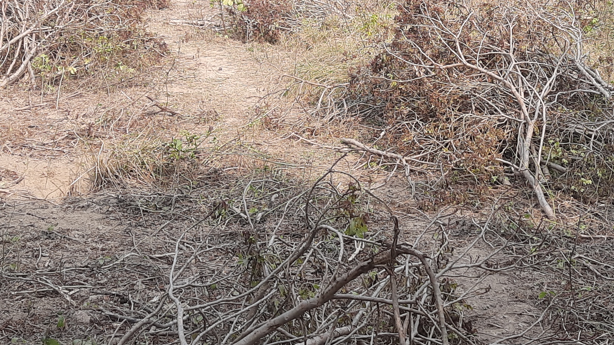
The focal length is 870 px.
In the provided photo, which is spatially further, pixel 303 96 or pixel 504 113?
pixel 303 96

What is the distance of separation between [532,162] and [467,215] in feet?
2.33

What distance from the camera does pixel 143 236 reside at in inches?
200

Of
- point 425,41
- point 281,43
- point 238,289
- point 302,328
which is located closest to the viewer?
point 302,328

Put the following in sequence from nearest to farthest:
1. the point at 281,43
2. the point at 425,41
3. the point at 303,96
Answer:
the point at 425,41
the point at 303,96
the point at 281,43

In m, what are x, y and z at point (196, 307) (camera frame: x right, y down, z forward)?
(-0.35, 0.45, 3.11)

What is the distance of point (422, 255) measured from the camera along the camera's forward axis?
2.07 metres

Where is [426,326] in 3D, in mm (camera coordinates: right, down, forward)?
(439, 557, 3208)

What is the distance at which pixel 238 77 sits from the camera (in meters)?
8.36

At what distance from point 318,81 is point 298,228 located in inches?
113

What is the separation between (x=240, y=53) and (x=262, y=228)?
5.45 metres

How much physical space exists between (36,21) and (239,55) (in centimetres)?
193

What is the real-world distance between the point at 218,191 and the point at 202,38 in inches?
177

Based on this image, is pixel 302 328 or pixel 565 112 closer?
pixel 302 328

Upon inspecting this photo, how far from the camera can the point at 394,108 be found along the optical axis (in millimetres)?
6255

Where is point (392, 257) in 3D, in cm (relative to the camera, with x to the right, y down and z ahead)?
(19, 19, 197)

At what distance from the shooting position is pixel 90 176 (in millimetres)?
6008

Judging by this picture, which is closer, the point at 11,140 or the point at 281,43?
the point at 11,140

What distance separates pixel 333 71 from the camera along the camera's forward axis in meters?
7.65

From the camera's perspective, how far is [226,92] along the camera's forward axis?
787 centimetres

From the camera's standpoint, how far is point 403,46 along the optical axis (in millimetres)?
6436

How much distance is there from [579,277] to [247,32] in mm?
6091

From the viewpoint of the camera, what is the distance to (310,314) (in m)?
2.80
